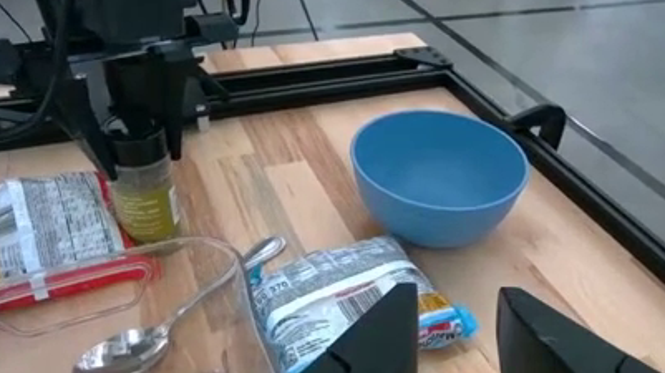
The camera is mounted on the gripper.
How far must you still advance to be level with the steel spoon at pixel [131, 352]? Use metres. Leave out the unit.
0.195
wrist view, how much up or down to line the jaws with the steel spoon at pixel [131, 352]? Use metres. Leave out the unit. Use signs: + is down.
0.146
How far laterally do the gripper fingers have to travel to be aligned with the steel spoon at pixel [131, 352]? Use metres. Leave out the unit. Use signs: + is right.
-0.189
